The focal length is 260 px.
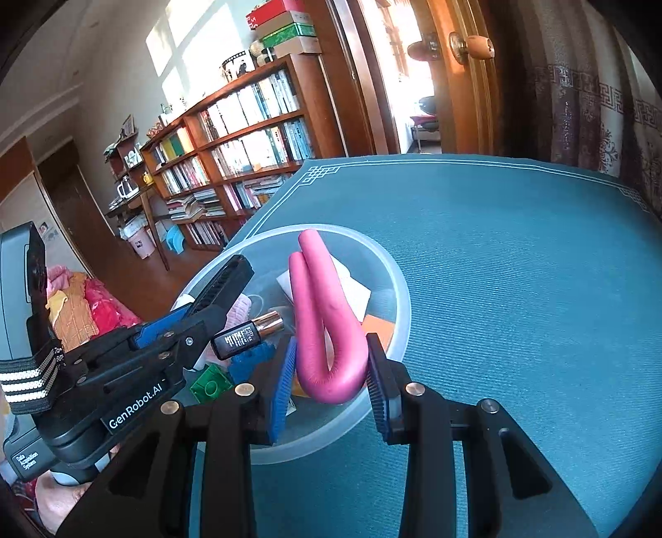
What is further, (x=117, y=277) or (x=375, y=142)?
(x=117, y=277)

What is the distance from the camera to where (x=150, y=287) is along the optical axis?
1829 mm

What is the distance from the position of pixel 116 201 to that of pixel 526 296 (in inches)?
128.26

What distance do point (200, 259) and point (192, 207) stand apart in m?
0.45

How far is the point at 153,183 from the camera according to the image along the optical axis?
1.66 meters

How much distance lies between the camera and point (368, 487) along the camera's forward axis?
0.11m

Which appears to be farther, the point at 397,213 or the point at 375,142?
the point at 375,142

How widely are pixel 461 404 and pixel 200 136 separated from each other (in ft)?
5.42

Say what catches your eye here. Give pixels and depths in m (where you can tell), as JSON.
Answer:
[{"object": "copper-coloured cap", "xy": [269, 323], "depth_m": 0.188}, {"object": "blue brick", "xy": [250, 360]}, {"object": "teal textured worktop", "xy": [516, 289], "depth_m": 0.172}]

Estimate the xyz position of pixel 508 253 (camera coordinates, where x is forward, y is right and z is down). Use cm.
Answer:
(20.1, 17.7, -2.2)

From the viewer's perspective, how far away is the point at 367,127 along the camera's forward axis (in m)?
1.03

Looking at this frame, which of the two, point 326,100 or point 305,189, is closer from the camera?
point 305,189

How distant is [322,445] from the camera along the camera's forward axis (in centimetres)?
11.2

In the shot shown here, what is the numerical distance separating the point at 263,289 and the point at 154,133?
6.353ft

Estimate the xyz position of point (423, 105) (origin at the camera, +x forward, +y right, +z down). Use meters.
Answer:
(2.028, 0.996, -1.739)

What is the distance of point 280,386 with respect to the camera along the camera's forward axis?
0.08 metres

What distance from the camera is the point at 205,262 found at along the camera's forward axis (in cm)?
184.6

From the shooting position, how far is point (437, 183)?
324 mm
